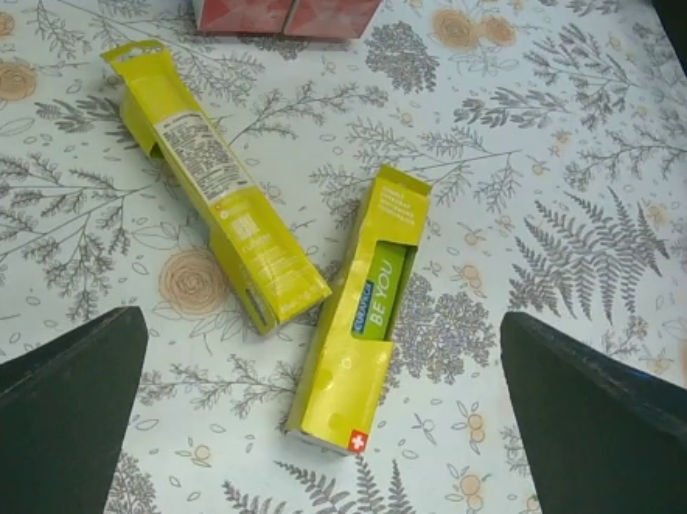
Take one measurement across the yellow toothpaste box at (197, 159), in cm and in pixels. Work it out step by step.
True span: about 17.9 cm
Endpoints: (124, 46), (298, 315)
Span in pixels = sqrt((298 - 124)^2 + (315 - 46)^2) = 320 px
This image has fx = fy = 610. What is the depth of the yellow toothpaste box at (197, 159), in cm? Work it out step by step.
Distance from the camera = focal length * true span / span in pixels = 610 * 17.9 / 320 = 34.1 cm
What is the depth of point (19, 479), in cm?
9.1
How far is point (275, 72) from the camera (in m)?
0.410
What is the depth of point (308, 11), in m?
0.388
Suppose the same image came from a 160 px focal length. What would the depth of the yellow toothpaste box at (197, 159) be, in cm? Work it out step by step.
Distance from the camera = focal length * true span / span in pixels = 160 * 17.9 / 320 = 8.9 cm
